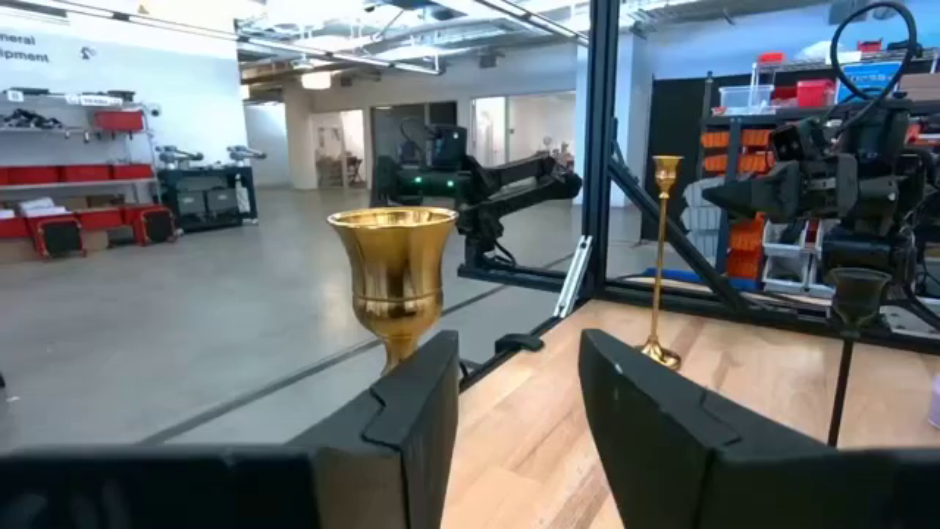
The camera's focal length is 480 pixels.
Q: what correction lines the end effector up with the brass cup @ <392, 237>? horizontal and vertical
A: Left 3.0 cm and up 2.2 cm.
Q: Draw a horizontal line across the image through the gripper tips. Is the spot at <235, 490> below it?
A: Yes.
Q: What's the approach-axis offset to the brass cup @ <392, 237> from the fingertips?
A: 1.4 cm.
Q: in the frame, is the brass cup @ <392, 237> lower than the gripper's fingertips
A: No.
